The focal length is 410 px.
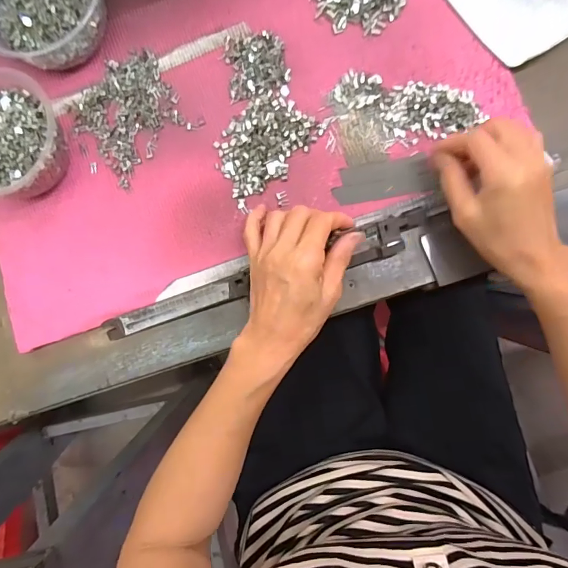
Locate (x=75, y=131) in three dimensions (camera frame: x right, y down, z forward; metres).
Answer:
(-0.211, -0.154, 0.409)

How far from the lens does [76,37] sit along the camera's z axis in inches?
15.19

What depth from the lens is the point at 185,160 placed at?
40.2cm

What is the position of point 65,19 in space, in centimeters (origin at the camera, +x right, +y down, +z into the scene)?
(-20.9, -25.1, 38.7)

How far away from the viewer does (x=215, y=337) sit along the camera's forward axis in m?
0.397

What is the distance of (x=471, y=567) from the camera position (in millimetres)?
270

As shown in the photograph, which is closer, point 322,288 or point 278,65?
point 322,288

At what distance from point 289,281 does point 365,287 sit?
0.104 meters

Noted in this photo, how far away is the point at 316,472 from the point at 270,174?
33.2 cm

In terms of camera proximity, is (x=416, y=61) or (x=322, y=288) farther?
(x=416, y=61)

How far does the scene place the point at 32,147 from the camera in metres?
0.361

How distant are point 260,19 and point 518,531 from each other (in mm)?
578

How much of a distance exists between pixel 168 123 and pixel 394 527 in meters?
0.428

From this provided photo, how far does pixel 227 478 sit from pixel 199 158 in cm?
29.5

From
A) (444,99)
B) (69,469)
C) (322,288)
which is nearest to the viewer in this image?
(322,288)

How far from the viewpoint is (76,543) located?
52.6 centimetres

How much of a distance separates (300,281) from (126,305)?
185 millimetres

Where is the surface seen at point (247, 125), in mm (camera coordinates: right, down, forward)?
(-36, -149, 391)

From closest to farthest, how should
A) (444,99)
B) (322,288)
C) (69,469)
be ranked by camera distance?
1. (322,288)
2. (444,99)
3. (69,469)

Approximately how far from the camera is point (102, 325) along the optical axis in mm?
390

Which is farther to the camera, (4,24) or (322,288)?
(4,24)

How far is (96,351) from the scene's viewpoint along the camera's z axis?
0.396 metres

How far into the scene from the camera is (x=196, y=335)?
15.54 inches
